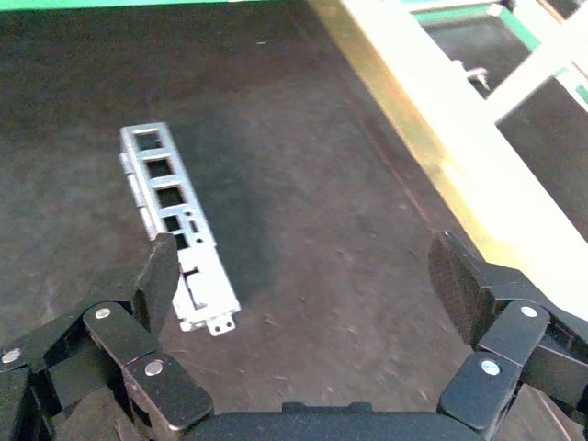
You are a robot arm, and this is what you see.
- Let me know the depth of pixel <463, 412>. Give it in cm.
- Around 7.3 cm.
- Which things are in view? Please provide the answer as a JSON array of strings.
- ["gripper", "metal part with rectangular openings", "dark surface", "pale raised edge"]
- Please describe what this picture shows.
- An open robotic gripper is positioned above a dark, worn surface on which a slender metal part with rectangular openings lies, with a pale raised edge running along the right.
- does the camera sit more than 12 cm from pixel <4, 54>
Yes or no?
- Yes.
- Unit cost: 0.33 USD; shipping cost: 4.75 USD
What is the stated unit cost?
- The stated unit cost is 0.33 USD.
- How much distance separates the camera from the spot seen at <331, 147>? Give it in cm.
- Somewhere near 32.1 cm.
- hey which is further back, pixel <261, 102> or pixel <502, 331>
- I'd go with pixel <261, 102>.
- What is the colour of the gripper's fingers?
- Black
